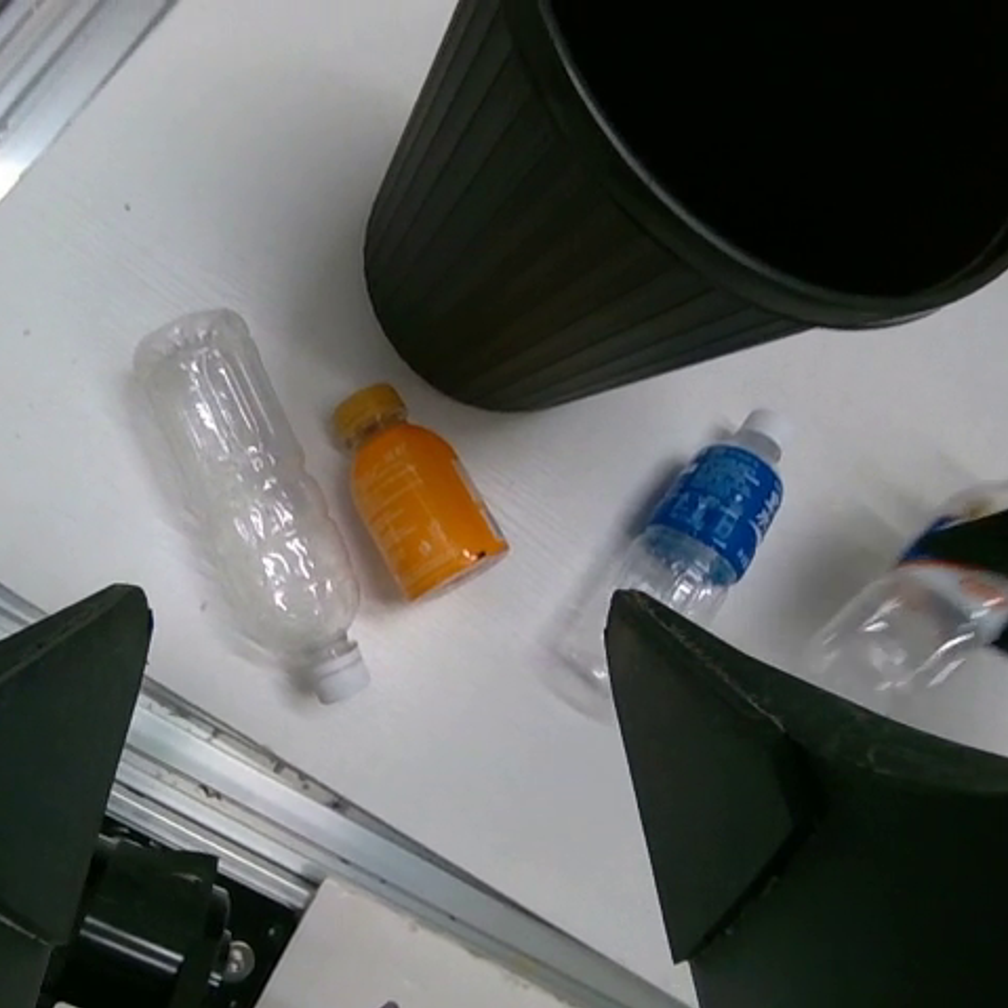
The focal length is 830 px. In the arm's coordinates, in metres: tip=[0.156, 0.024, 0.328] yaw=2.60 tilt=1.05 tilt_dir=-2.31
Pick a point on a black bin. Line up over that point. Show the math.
Black bin: at (636, 190)
Where the gripper would land: (200, 615)
Gap right in the image ≈ 0.096 m
Gap up in the image ≈ 0.124 m
Image right, in the arm's axes = (cos(yaw), sin(yaw)) = (cos(2.60), sin(2.60)) = (-0.857, 0.516)
Image up, in the arm's axes = (-sin(yaw), cos(yaw)) = (-0.516, -0.857)
Move = gap right · image right + gap up · image up = 0.096 · (-0.857, 0.516) + 0.124 · (-0.516, -0.857) = (-0.146, -0.057) m
Goal = tip + move = (0.156, 0.024) + (-0.146, -0.057) = (0.010, -0.033) m
Length of the move = √((-0.146)² + (-0.057)²) = 0.157 m
Lined up before moving (within 0.02 m)? 0.157 ≥ 0.02, so no
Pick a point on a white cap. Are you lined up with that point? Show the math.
White cap: at (337, 678)
Where the gripper would land: (200, 615)
Gap right in the image ≈ 0.067 m
Gap up in the image ≈ -0.031 m
Image right, in the arm's axes = (cos(yaw), sin(yaw)) = (cos(2.60), sin(2.60)) = (-0.857, 0.516)
Image up, in the arm's axes = (-sin(yaw), cos(yaw)) = (-0.516, -0.857)
Move = gap right · image right + gap up · image up = 0.067 · (-0.857, 0.516) + (-0.031) · (-0.516, -0.857) = (-0.041, 0.061) m
Goal = tip + move = (0.156, 0.024) + (-0.041, 0.061) = (0.115, 0.085) m
Length of the move = √((-0.041)² + 0.061²) = 0.073 m
Lined up (within 0.02 m)? 0.073 ≥ 0.02, so no
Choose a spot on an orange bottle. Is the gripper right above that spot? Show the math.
Orange bottle: at (430, 525)
Where the gripper would land: (200, 615)
Gap right in the image ≈ 0.108 m
Gap up in the image ≈ 0.047 m
Image right, in the arm's axes = (cos(yaw), sin(yaw)) = (cos(2.60), sin(2.60)) = (-0.857, 0.516)
Image up, in the arm's axes = (-sin(yaw), cos(yaw)) = (-0.516, -0.857)
Move = gap right · image right + gap up · image up = 0.108 · (-0.857, 0.516) + 0.047 · (-0.516, -0.857) = (-0.117, 0.015) m
Goal = tip + move = (0.156, 0.024) + (-0.117, 0.015) = (0.039, 0.039) m
Length of the move = √((-0.117)² + 0.015²) = 0.118 m
Lined up (within 0.02 m)? 0.118 ≥ 0.02, so no
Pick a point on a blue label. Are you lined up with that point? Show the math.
Blue label: at (720, 504)
Where the gripper would land: (200, 615)
Gap right in the image ≈ 0.297 m
Gap up in the image ≈ 0.069 m
Image right, in the arm's axes = (cos(yaw), sin(yaw)) = (cos(2.60), sin(2.60)) = (-0.857, 0.516)
Image up, in the arm's axes = (-sin(yaw), cos(yaw)) = (-0.516, -0.857)
Move = gap right · image right + gap up · image up = 0.297 · (-0.857, 0.516) + 0.069 · (-0.516, -0.857) = (-0.290, 0.094) m
Goal = tip + move = (0.156, 0.024) + (-0.290, 0.094) = (-0.134, 0.118) m
Length of the move = √((-0.290)² + 0.094²) = 0.305 m
Lined up (within 0.02 m)? 0.305 ≥ 0.02, so no
